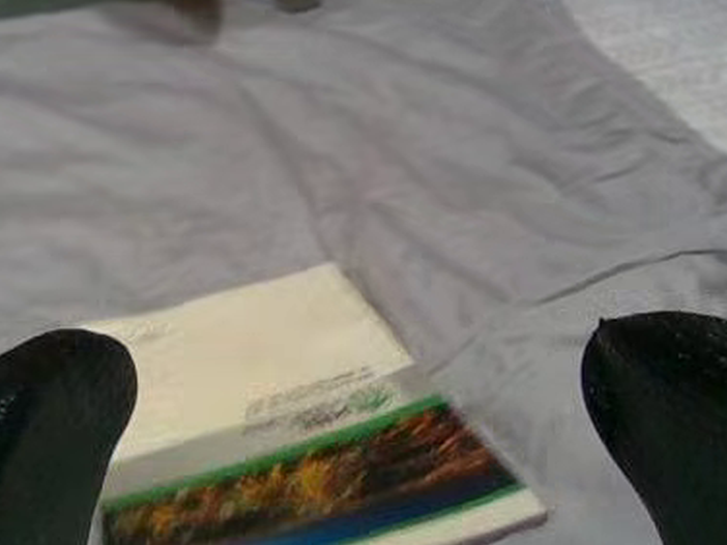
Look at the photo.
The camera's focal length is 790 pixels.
Prompt: How far off is point x=55, y=356 from point x=561, y=306? (in inches) Round it.
Response: Somewhere around 16 in.

Prompt: How far off is point x=441, y=474 from point x=642, y=84? (in inches) Round it.
Response: Somewhere around 22 in.

Prompt: How far off is point x=74, y=426 from point x=64, y=186? (in inches) Round it.
Response: Somewhere around 25 in.

